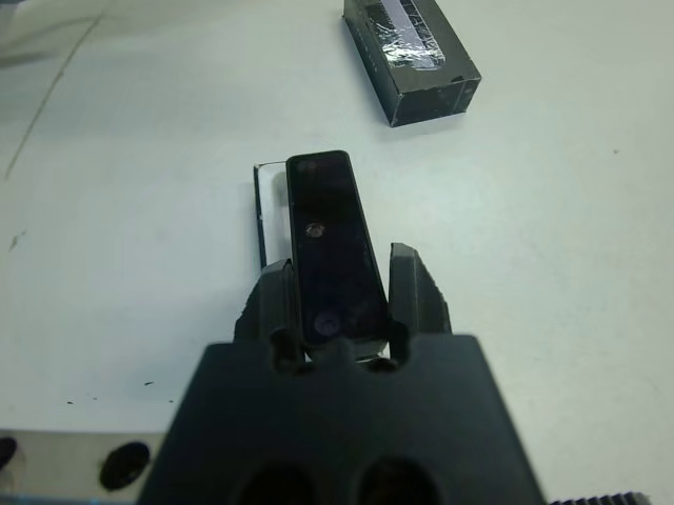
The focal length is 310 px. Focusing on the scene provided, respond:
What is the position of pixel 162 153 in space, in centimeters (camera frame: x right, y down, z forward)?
(-11.2, -7.1, 18.9)

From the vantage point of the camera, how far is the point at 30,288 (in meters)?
0.158

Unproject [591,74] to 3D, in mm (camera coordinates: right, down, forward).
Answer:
(185, -149, 232)

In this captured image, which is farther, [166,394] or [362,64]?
[362,64]

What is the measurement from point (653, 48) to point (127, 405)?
45.4cm

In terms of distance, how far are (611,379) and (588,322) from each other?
0.029m

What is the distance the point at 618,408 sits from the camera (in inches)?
5.95

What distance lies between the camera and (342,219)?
11.6 cm

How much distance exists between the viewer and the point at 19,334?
15.0 centimetres

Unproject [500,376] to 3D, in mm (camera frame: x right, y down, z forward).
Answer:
(75, 52, 154)

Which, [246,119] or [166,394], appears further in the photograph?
[246,119]

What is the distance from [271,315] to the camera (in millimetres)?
84

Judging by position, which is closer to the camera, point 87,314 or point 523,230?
point 87,314

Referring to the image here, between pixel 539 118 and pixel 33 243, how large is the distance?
0.319 meters

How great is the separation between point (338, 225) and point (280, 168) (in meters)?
0.070

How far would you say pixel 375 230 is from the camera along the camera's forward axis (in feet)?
0.583

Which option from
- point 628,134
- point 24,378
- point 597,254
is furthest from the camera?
point 628,134

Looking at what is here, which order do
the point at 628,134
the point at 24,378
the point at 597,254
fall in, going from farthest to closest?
the point at 628,134 → the point at 597,254 → the point at 24,378

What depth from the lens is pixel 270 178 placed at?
16.2cm

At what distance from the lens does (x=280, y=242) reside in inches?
5.95

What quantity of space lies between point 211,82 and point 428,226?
174 mm

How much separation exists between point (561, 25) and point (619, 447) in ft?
1.015

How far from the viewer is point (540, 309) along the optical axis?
16.6 centimetres
